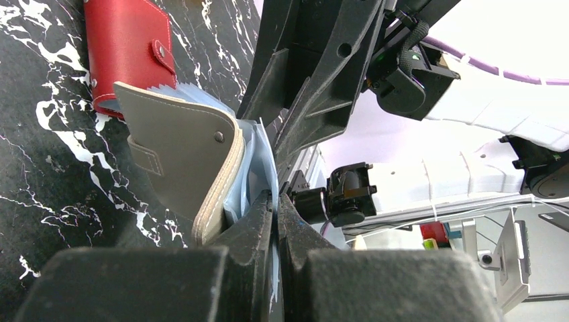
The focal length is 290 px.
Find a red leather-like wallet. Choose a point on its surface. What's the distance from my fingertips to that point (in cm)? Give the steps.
Where the fingertips would meet: at (274, 198), depth ≈ 14.9 cm
Red leather-like wallet: at (129, 39), depth ≈ 23.0 cm
Forward = object depth - fingertip depth = 23.0 - 14.9 = 8.1 cm
Right of the fingertips ≈ -11.8 cm
Down from the fingertips ≈ -11.7 cm
Straight-line distance = √(forward² + right² + down²) = √(8.1² + (-11.8)² + (-11.7)²) = 18.5 cm
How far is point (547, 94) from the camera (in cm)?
30.2
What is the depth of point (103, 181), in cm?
21.7
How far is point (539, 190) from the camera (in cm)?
36.5
